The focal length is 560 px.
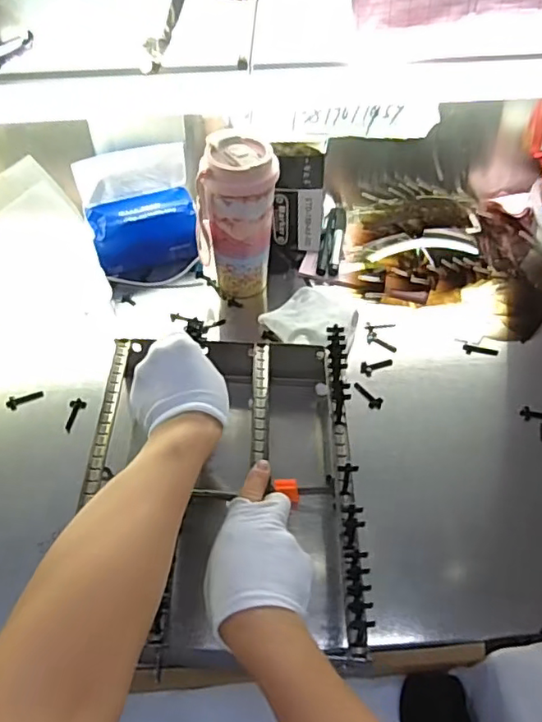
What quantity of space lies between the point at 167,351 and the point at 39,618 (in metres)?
0.25

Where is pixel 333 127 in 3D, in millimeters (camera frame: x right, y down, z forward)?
(83, -310, 750)

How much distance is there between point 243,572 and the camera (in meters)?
0.40

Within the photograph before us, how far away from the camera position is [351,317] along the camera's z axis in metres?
0.68

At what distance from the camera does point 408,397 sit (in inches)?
24.74

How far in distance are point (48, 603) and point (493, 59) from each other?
2.492 ft

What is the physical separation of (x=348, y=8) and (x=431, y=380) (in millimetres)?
430

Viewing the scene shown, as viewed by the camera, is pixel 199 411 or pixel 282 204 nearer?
pixel 199 411

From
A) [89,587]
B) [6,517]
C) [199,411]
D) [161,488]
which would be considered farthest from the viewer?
[6,517]

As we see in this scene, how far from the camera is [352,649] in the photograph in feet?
1.34

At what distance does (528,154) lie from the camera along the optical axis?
2.693 ft

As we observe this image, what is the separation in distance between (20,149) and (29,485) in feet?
1.52

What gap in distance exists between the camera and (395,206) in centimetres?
80.9

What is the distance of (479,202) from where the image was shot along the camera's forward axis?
2.809 feet

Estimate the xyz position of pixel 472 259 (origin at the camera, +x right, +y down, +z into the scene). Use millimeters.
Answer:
(260, -131, 736)

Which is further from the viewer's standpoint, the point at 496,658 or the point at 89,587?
the point at 496,658

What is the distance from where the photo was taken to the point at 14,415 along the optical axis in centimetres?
60.2

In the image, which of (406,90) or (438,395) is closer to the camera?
(438,395)

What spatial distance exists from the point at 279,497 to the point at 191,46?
535mm

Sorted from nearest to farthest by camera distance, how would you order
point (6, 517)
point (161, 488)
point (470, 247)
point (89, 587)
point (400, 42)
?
point (89, 587) → point (161, 488) → point (6, 517) → point (400, 42) → point (470, 247)

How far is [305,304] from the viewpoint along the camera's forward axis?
2.304 ft

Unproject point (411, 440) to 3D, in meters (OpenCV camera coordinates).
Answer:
(0.149, 0.085, 0.599)

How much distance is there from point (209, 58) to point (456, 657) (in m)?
0.69
